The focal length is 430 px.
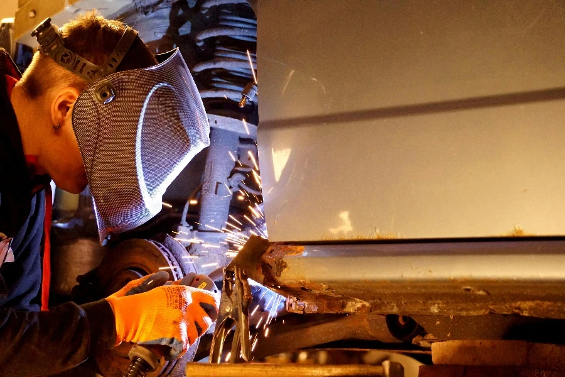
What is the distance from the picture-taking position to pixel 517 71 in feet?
3.01

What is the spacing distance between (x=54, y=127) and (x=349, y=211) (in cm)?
118

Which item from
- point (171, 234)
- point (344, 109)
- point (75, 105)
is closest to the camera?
point (344, 109)

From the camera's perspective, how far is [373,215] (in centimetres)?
105

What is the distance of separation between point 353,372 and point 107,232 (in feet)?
4.02

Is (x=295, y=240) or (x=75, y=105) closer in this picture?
(x=295, y=240)

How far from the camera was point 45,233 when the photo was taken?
203cm

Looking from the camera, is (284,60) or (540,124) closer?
(540,124)

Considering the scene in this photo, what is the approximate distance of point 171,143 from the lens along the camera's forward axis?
65.8 inches

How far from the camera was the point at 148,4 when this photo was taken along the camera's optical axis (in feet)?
7.27

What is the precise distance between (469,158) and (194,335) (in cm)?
137

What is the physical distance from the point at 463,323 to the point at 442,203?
1.82 feet

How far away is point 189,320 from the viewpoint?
1799 mm

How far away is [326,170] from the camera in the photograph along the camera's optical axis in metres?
1.09

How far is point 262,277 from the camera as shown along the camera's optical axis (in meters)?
1.23

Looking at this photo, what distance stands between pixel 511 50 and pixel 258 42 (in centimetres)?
63

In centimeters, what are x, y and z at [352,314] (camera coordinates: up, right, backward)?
(-48, 27, -163)

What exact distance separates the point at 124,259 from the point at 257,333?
107 centimetres

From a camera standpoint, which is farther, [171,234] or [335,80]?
[171,234]

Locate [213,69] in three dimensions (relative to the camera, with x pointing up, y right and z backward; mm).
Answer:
(660, -385, -2365)

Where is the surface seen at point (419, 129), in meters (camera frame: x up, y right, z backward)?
(0.14, 0.32, -1.00)

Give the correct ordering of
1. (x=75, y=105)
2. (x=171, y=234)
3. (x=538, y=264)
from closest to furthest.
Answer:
(x=538, y=264)
(x=75, y=105)
(x=171, y=234)

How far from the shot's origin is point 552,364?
1.06 meters
